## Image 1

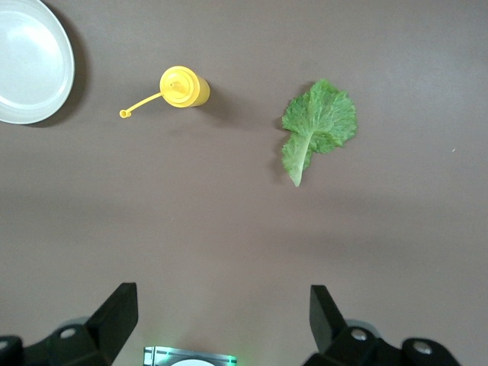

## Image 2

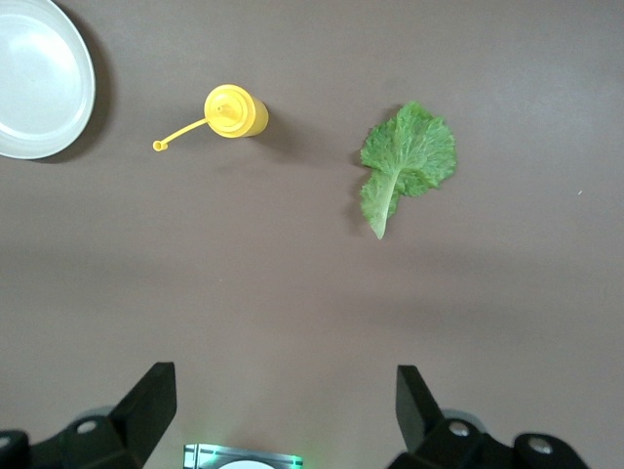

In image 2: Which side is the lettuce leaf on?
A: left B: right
B: right
